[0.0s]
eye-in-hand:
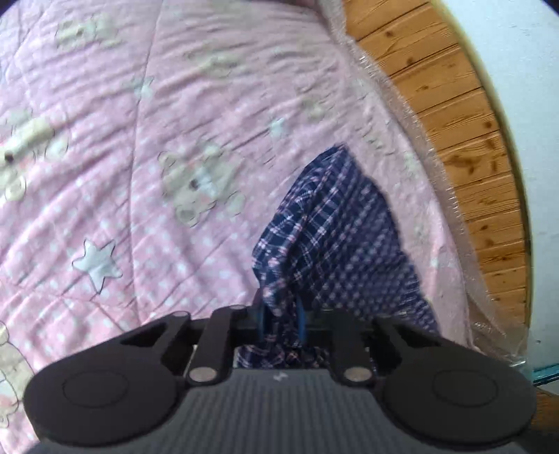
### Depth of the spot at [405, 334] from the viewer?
about 81 mm

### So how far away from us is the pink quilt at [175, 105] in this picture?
about 159 mm

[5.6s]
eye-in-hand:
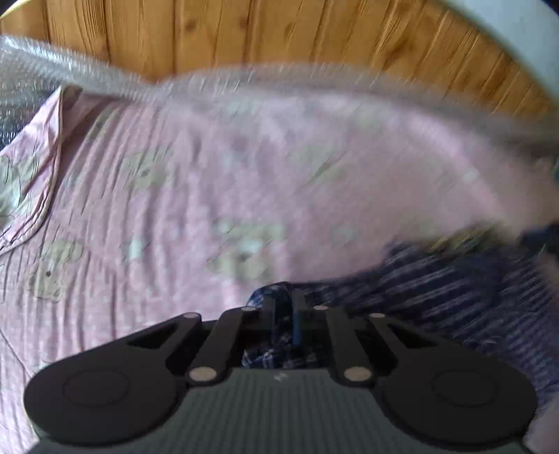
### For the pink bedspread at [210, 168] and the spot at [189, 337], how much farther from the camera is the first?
about 151 mm

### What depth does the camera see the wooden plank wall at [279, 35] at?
about 247 mm

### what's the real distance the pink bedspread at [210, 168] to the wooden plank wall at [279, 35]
about 195 mm

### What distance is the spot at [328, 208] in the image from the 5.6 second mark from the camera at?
about 230 mm

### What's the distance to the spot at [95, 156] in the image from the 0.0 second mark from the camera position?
about 120 mm

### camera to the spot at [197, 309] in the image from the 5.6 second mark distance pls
about 166 mm

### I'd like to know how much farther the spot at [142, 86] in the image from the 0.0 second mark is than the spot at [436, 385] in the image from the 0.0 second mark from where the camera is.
about 95 mm

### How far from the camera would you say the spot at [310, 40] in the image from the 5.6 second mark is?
about 258 mm

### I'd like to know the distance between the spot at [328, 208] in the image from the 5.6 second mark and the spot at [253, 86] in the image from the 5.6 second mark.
about 194 mm

